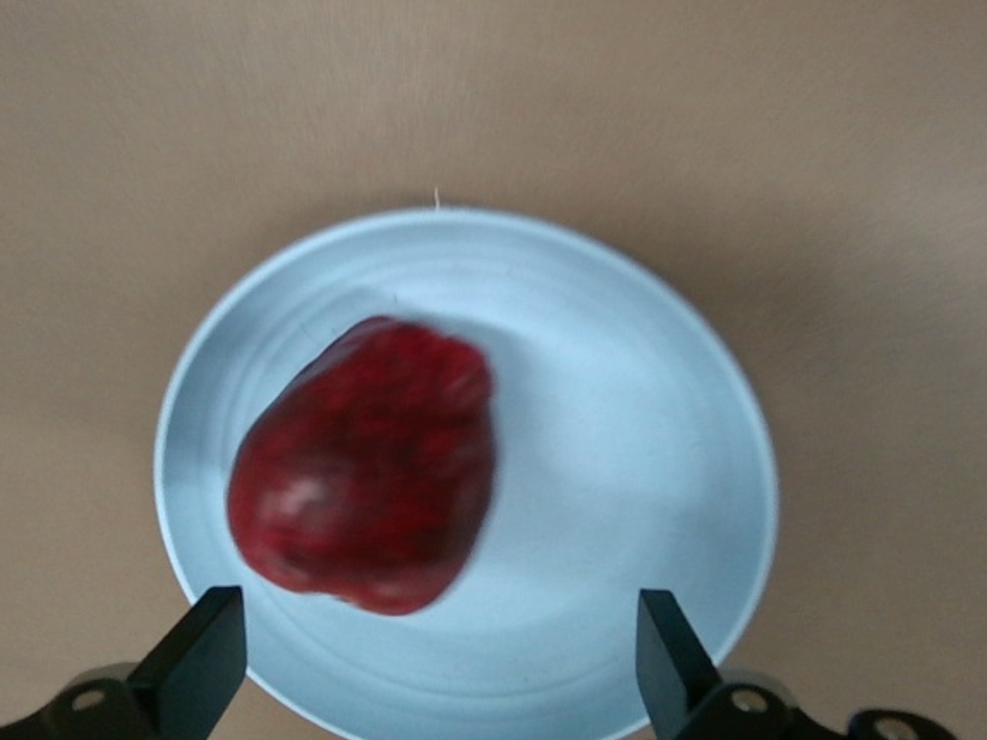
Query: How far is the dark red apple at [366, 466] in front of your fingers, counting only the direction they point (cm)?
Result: 1.6 cm
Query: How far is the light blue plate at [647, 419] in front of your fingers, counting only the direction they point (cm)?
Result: 5.6 cm
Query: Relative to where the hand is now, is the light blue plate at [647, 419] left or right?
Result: right
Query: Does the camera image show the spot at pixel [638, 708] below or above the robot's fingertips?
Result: below
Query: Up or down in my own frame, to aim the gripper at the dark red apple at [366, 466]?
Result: up
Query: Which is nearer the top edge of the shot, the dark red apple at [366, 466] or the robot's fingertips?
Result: the dark red apple at [366, 466]
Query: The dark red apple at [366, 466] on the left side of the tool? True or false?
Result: true
